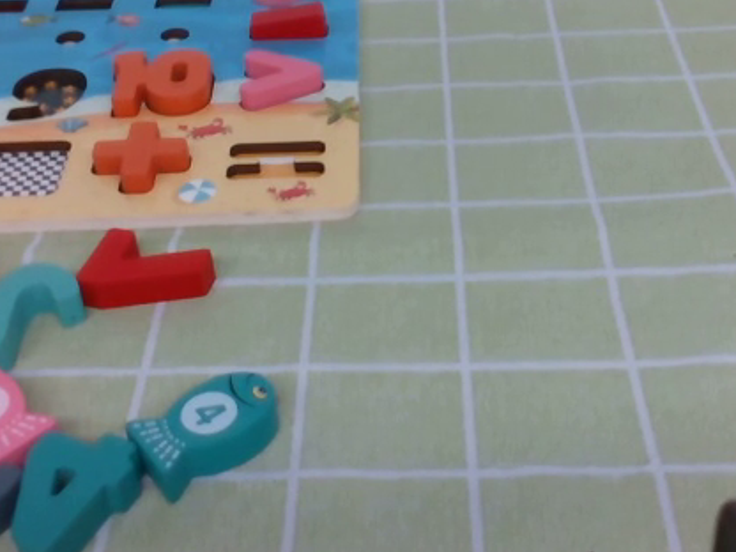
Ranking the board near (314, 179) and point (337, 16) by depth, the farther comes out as point (337, 16).
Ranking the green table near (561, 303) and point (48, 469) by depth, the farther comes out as the green table near (561, 303).
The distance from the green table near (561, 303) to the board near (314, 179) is 0.098 meters.
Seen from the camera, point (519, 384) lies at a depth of 0.303 meters.
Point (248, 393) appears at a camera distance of 0.290 meters.
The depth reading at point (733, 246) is 0.347 meters.
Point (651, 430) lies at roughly 0.291 meters from the camera.
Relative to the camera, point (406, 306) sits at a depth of 0.327 meters.
